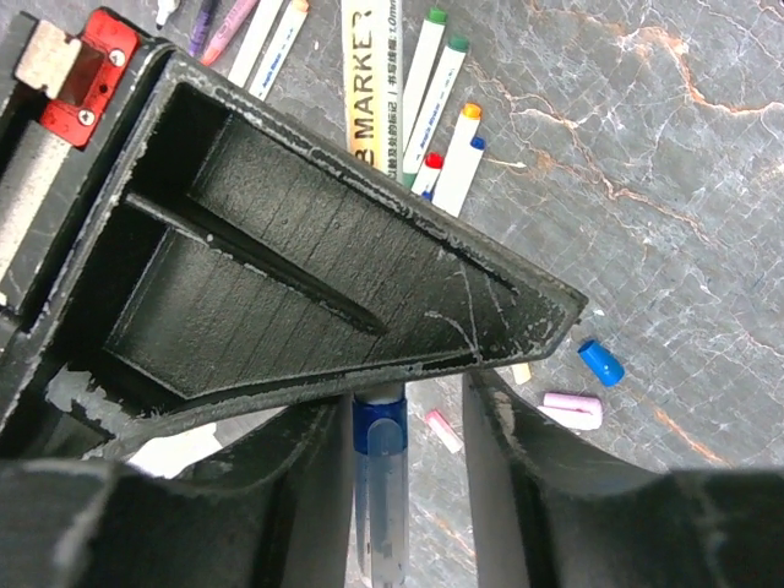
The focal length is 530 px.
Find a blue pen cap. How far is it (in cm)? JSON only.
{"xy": [379, 447], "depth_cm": 11.3}
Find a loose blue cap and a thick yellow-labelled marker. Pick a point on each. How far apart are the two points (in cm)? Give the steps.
Loose blue cap: pixel (602, 363), depth ≈ 35.3 cm
Thick yellow-labelled marker: pixel (361, 86), depth ≈ 9.4 cm
Gap in the image plane ≈ 15.7 cm
Depth gap = 35.3 − 9.4 = 25.9 cm
Straight-line distance = √(gap in the image plane² + depth gap²) = √(15.7² + 25.9²) = 30.3 cm
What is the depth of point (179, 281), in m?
0.102
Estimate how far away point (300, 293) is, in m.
0.099
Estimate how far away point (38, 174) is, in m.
0.081
